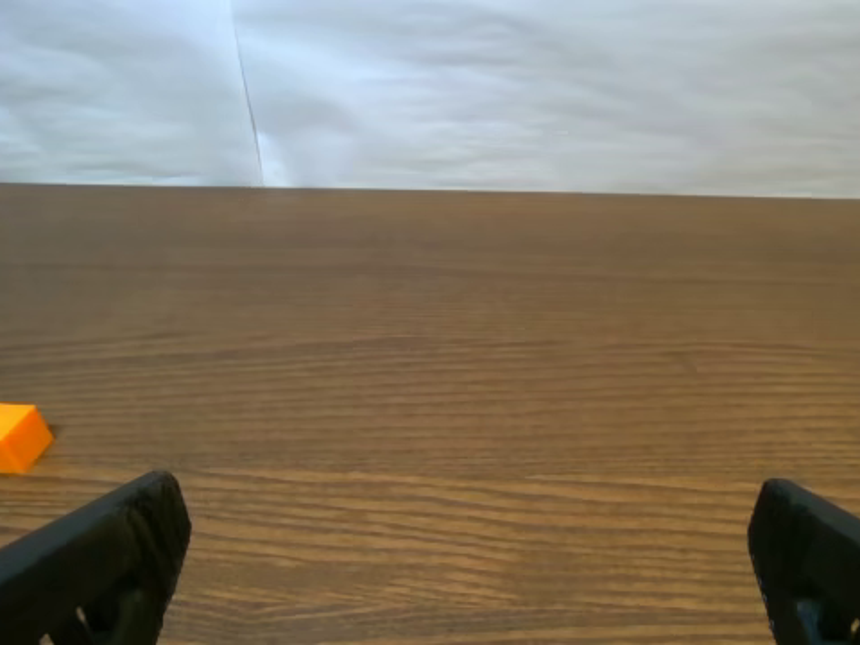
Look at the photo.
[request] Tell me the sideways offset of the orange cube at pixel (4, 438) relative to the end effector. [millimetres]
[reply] left by 248 mm
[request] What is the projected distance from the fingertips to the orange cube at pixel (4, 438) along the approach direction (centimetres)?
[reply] approx. 13.4 cm
